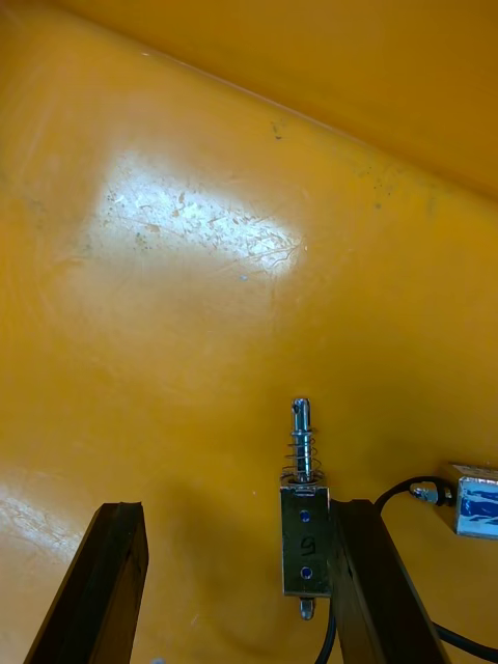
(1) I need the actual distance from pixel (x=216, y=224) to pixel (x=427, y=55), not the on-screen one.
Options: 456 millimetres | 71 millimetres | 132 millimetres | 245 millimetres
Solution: 71 millimetres
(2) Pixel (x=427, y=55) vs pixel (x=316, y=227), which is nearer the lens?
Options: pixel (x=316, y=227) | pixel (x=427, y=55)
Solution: pixel (x=427, y=55)
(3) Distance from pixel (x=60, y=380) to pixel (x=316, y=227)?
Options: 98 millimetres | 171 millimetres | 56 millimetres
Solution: 98 millimetres
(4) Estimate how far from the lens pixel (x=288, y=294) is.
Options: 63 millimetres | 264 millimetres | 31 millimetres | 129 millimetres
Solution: 129 millimetres
